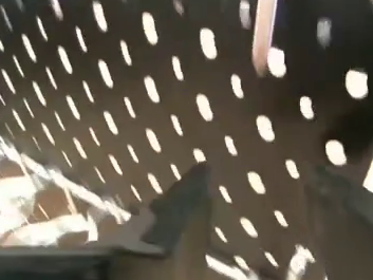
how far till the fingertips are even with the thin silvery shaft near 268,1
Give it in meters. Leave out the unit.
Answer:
0.006
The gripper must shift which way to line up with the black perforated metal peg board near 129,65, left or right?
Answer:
left
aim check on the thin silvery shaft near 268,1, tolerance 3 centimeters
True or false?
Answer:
False
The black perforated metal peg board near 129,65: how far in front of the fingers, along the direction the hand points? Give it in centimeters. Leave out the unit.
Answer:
3.7
